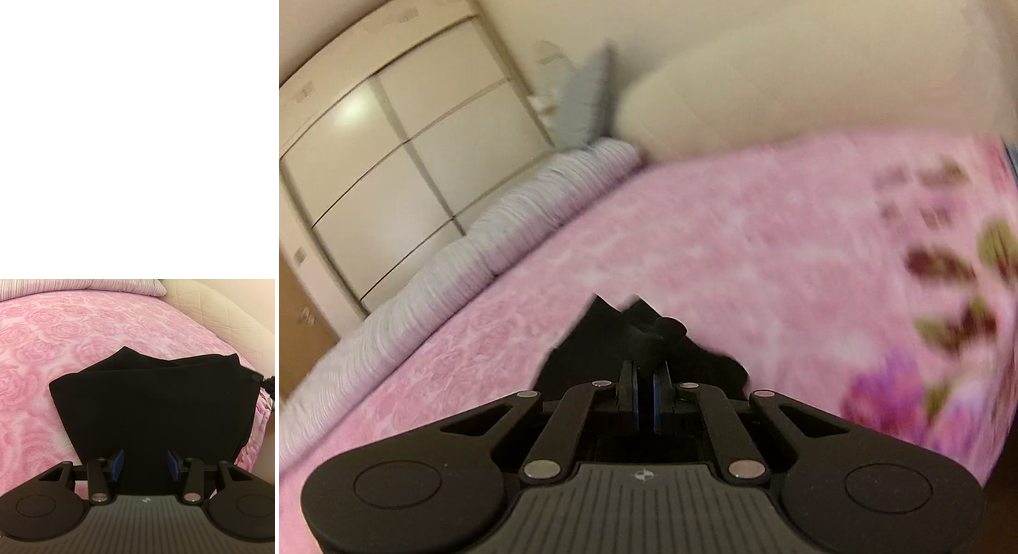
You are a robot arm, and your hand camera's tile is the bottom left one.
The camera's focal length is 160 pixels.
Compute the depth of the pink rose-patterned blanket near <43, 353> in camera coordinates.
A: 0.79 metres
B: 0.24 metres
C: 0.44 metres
B
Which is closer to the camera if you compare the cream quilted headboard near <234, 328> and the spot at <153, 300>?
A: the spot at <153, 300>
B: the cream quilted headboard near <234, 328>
B
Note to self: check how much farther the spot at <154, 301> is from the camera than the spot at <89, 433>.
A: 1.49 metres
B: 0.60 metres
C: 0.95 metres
B
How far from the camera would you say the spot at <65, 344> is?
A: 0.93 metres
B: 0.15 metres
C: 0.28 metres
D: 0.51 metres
C
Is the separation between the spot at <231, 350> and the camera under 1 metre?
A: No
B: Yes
B
